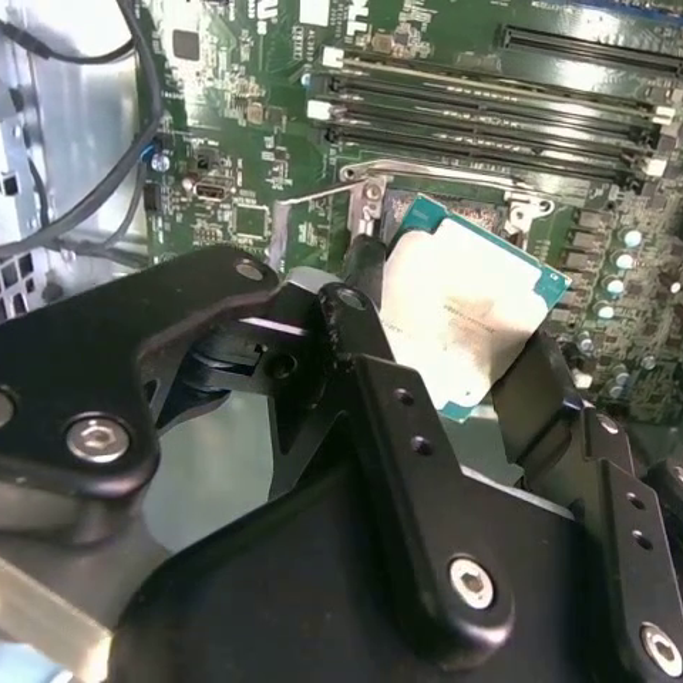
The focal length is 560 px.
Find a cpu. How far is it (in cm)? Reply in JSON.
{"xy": [464, 322], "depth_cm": 14.3}
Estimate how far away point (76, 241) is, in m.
0.29
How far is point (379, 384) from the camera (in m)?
0.09
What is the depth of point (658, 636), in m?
0.07
